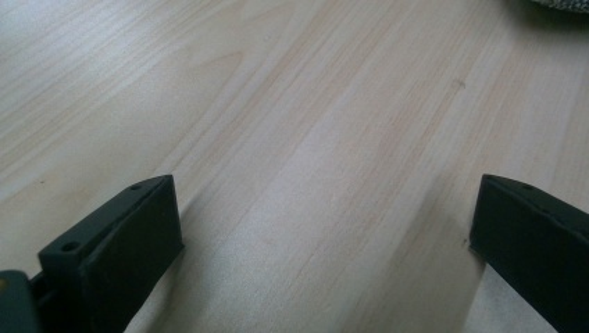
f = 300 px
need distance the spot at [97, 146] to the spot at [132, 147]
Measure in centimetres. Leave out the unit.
1.4

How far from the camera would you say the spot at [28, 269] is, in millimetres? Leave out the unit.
94

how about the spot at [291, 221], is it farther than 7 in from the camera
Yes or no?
No.

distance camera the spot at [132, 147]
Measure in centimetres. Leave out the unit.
11.5

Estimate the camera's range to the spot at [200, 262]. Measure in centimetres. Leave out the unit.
9.6

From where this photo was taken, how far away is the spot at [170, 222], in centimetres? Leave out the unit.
8.1

